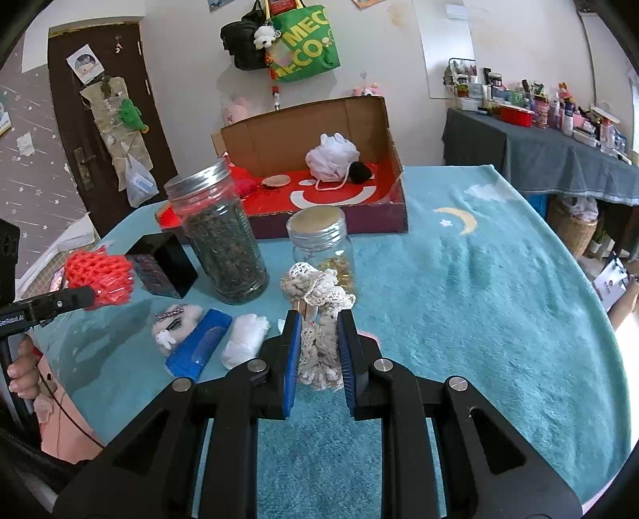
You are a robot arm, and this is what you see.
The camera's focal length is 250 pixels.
Estimate how far from the lens the point at (403, 111) is. (in centimetres) Round it.
roughly 109 cm

Say the depth of the point at (232, 343). (in centimetres) Round it.
roughly 16 cm

Identify the one closer to the camera: the point at (286, 386) or the point at (460, 340).
the point at (286, 386)

Looking at this photo, what's the depth of the point at (117, 278), in centimetres? Round it.
roughly 17 cm

what is distance of the point at (312, 221) to the camera
(in centimetres) Round it.
roughly 17 cm

Report the point-to-point distance between the point at (403, 111) and the point at (460, 340). (in centimetres) Round it.
roughly 130 cm

What's the distance to the point at (376, 192) from the camera position, in centimetres? Round it.
roughly 36 cm

Between the point at (117, 278) and the point at (376, 192), how far is it, in centimetres? Round it.
roughly 35 cm

